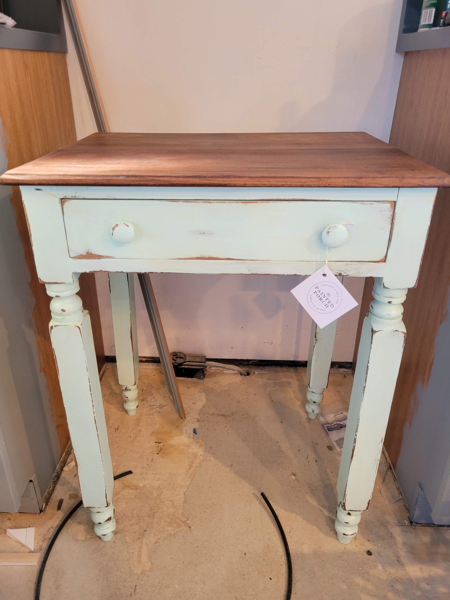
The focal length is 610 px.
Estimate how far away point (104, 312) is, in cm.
143.4
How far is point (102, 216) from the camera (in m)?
0.825
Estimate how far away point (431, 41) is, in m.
1.036
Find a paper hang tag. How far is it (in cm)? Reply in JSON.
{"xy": [324, 297], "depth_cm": 85.6}
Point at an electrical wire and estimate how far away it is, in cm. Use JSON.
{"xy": [227, 367], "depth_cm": 146.6}
